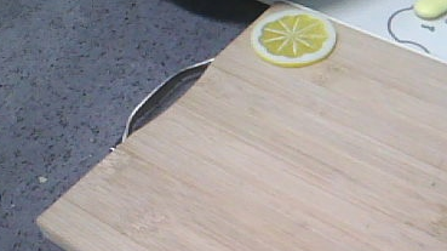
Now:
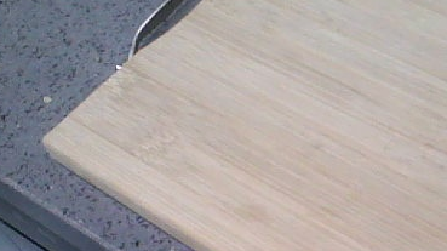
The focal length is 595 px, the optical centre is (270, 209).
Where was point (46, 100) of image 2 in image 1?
[41, 179]
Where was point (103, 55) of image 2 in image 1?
[98, 136]
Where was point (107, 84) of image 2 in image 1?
[100, 165]
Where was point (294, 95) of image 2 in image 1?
[280, 175]
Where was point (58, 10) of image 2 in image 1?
[56, 93]
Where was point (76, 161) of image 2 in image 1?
[69, 241]
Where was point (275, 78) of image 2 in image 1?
[262, 159]
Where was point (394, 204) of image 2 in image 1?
out of view
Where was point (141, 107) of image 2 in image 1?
[133, 187]
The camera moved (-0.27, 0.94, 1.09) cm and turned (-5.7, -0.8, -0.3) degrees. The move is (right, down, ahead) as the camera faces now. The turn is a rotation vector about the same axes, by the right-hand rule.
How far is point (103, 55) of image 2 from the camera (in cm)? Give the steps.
Match in image 1: (98, 136)
Lens distortion: small
With the camera's turn undone = (98, 136) rotated by (5.7, 0.8, 0.3) degrees = (105, 74)
Disparity in y = 74 - 55 = 19 px
Pixels from centre = 74 - 209 = -135 px
Depth = (focal length * move down - pixels from centre * move ahead) / disparity = (595 * 0.94 - (-135) * 1.09) / 19 = (559.3 - (-147.15)) / 19 = 706.45 / 19 = 37.2 cm
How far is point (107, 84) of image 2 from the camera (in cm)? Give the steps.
Match in image 1: (100, 165)
Lens distortion: small
With the camera's turn undone = (100, 165) rotated by (5.7, 0.8, 0.3) degrees = (107, 104)
Disparity in y = 104 - 84 = 20 px
Pixels from centre = 104 - 209 = -105 px
Depth = (focal length * move down - pixels from centre * move ahead) / disparity = (595 * 0.94 - (-105) * 1.09) / 20 = (559.3 - (-114.45)) / 20 = 673.75 / 20 = 33.7 cm
